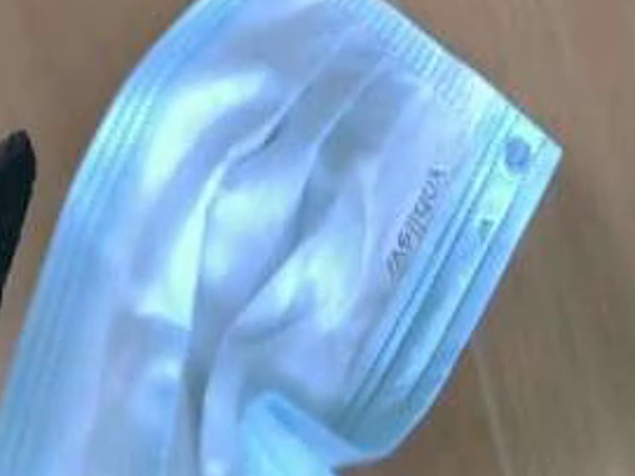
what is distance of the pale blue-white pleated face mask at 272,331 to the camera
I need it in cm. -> 19.1 centimetres.
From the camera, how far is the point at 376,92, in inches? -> 8.4 inches.
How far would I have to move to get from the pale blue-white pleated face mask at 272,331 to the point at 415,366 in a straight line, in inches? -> 1.4 inches.
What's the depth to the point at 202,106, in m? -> 0.200 metres.
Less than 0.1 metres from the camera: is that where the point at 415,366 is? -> No.
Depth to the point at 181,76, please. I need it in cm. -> 20.1 centimetres.
